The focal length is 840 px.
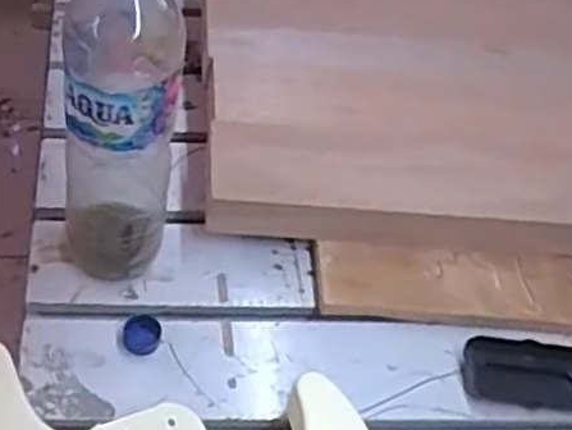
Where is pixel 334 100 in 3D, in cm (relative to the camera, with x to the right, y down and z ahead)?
(4.6, -11.2, 81.7)

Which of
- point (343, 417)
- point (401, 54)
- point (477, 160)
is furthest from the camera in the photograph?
point (401, 54)

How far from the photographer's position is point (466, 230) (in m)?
0.77

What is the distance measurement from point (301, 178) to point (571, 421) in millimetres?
292

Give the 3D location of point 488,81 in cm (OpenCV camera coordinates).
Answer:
(20.6, -13.9, 88.6)

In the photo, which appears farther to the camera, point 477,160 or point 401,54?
point 401,54

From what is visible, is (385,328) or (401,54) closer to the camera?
(385,328)

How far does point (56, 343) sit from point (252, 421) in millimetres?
170

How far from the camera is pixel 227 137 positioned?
755 millimetres

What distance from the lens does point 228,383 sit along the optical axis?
2.251 feet

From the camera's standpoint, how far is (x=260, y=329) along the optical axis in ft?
2.38

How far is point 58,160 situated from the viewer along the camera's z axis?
79.7 centimetres

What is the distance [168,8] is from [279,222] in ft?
0.87

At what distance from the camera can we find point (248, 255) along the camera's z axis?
2.513ft

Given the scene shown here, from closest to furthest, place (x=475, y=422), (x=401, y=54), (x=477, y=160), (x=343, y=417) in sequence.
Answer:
(x=343, y=417), (x=475, y=422), (x=477, y=160), (x=401, y=54)

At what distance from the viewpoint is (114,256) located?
2.339 feet

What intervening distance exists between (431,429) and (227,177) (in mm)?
261

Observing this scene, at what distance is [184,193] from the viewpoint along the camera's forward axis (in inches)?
31.81

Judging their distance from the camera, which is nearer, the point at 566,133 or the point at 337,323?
the point at 337,323

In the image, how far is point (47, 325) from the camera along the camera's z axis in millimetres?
689

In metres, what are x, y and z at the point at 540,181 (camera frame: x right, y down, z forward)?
(0.231, -0.033, 0.803)

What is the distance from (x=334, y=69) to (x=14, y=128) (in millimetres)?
1218

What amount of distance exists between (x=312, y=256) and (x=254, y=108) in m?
0.15
